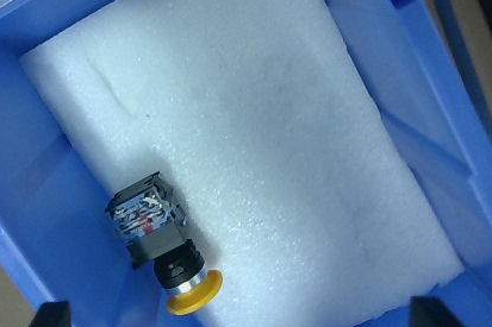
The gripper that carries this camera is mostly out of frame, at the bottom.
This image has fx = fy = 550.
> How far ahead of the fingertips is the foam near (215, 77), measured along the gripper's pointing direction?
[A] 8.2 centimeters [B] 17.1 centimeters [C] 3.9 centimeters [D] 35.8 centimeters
B
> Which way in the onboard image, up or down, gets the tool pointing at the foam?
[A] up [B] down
A
